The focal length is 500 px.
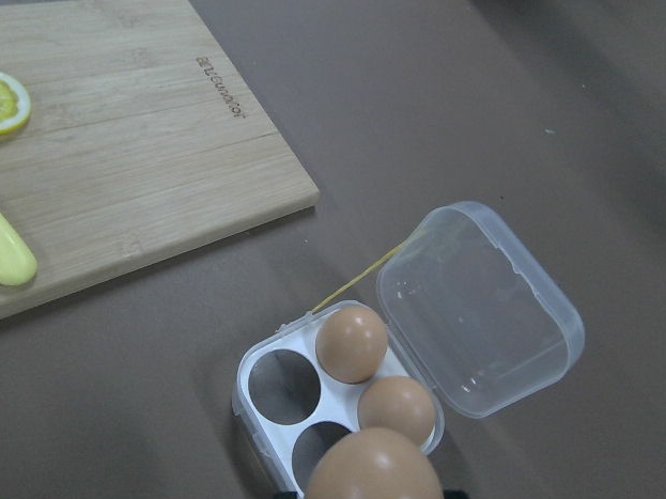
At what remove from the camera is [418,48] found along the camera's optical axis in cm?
56.4

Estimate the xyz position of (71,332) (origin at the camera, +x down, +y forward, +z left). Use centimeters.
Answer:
(4.8, 28.8, 15.1)

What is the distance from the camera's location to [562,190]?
51.1 centimetres

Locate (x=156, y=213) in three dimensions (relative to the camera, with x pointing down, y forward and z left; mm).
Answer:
(-24, 326, 116)

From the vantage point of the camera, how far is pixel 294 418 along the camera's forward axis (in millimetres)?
273

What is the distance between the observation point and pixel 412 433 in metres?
0.26

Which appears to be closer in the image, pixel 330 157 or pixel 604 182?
pixel 330 157

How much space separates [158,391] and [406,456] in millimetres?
180

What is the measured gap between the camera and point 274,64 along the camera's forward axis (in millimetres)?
470

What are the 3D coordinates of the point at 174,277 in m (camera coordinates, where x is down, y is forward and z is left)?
(0.018, 0.326, 0.103)

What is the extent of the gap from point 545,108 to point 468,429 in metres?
0.41

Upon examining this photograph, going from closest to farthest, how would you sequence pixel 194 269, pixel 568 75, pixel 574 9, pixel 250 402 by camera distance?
pixel 250 402 < pixel 194 269 < pixel 568 75 < pixel 574 9

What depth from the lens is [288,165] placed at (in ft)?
1.26

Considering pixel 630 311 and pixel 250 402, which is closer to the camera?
pixel 250 402

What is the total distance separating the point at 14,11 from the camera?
380 millimetres

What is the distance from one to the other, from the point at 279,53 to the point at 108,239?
0.27 metres

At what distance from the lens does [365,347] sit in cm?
27.9

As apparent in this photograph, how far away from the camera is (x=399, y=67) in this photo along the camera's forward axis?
53.2 centimetres

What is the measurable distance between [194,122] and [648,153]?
1.790 feet

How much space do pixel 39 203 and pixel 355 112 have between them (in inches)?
11.01

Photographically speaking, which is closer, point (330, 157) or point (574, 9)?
point (330, 157)

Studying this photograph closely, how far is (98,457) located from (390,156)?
0.33 meters

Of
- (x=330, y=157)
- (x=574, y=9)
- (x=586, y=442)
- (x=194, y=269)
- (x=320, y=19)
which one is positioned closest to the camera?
(x=194, y=269)
